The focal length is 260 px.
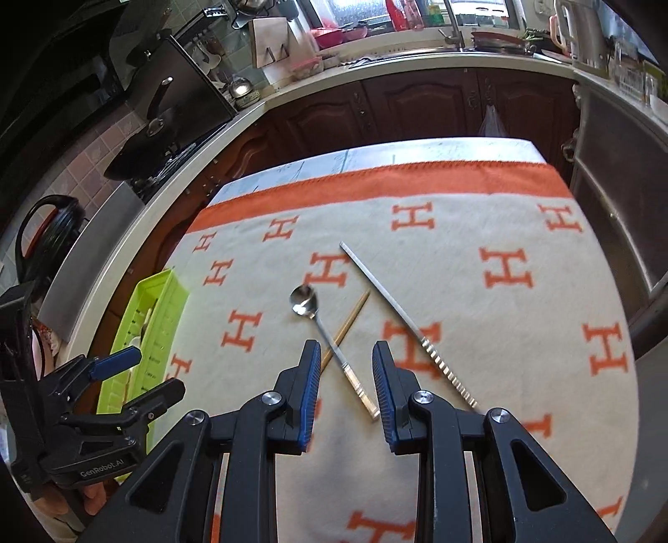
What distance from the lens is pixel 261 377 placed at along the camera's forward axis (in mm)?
215

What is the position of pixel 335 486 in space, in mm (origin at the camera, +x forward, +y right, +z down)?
(142, -7, 142)

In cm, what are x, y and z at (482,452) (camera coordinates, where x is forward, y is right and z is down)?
(6.2, 4.5, 5.4)

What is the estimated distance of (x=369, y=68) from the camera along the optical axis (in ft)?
1.847

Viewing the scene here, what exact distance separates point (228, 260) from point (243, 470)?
1.095 feet

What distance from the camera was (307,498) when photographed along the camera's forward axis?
0.141 m

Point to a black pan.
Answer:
(138, 154)

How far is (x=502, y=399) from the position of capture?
142mm

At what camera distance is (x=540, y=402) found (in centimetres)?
12.8

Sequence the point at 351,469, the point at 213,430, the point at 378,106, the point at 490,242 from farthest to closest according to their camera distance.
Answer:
the point at 378,106, the point at 490,242, the point at 351,469, the point at 213,430

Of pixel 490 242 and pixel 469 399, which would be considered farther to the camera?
pixel 490 242

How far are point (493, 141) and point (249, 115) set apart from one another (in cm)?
71.4

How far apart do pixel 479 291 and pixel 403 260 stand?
0.077 metres

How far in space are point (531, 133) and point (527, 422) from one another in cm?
89.7

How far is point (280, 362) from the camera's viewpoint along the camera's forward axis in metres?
0.218

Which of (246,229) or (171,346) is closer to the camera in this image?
(171,346)

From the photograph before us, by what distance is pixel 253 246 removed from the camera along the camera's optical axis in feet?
1.098

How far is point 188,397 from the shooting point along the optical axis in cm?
22.6

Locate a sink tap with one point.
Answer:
(456, 37)
